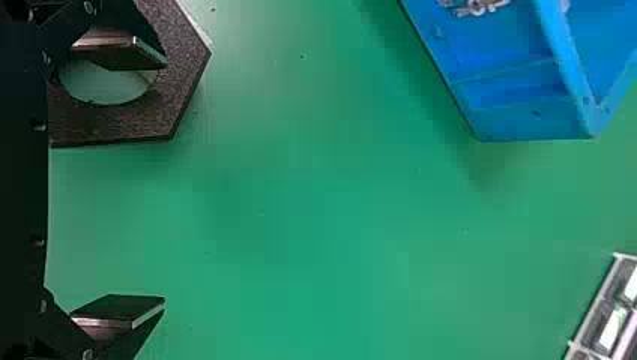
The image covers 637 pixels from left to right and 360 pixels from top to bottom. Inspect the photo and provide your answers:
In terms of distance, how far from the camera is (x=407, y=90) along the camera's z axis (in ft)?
0.98

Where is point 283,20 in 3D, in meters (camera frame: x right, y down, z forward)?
(-0.028, -0.123, 0.242)

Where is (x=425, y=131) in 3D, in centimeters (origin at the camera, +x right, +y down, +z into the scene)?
(10.2, -5.0, 31.1)

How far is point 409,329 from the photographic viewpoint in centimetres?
32.1

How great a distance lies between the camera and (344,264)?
0.927ft

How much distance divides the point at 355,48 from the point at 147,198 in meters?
0.20

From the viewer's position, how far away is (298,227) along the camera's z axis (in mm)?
261

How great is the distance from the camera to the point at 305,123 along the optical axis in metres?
0.26

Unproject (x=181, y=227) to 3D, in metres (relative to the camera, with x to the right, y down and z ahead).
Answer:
(-0.096, 0.031, 0.223)

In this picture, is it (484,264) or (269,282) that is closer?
(269,282)

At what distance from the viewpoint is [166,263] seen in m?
0.22

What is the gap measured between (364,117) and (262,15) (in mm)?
113

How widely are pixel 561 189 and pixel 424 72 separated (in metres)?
0.27

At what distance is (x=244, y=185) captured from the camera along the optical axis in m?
0.24

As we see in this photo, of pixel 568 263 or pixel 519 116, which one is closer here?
pixel 519 116

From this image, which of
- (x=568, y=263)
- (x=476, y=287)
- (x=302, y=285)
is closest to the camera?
(x=302, y=285)

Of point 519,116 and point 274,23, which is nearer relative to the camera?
point 274,23

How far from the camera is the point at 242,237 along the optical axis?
242mm

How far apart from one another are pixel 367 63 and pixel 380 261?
6.98 inches

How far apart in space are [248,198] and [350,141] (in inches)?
3.87

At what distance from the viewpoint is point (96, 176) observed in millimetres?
199

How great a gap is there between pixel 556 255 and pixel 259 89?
0.44m

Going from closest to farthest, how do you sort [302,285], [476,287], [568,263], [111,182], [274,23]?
[111,182] → [274,23] → [302,285] → [476,287] → [568,263]
